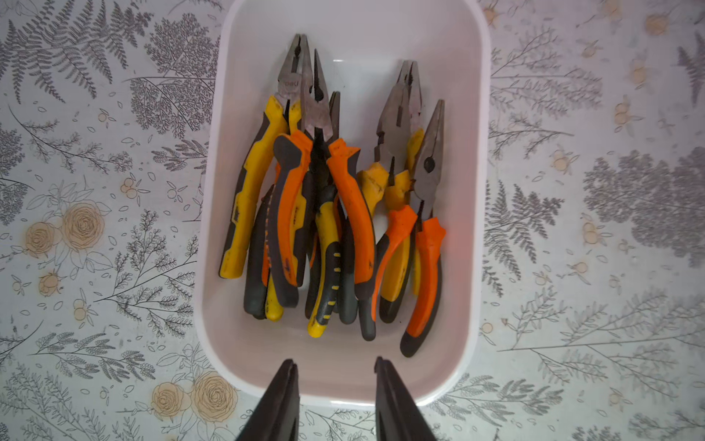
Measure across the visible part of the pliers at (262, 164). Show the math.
Physical size ~ 16.5 cm
Edges: (221, 276), (307, 44)
Size in the image = sqrt((307 - 221)**2 + (276 - 44)**2) = 247 px
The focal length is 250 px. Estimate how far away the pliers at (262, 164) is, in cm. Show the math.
Depth = focal length * physical size / size in the image = 250 * 16.5 / 247 = 16.7 cm
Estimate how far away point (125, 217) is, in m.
0.216
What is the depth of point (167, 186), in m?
0.216
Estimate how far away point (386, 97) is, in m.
0.210
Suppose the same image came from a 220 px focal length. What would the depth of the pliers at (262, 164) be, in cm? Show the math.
Depth = focal length * physical size / size in the image = 220 * 16.5 / 247 = 14.7 cm
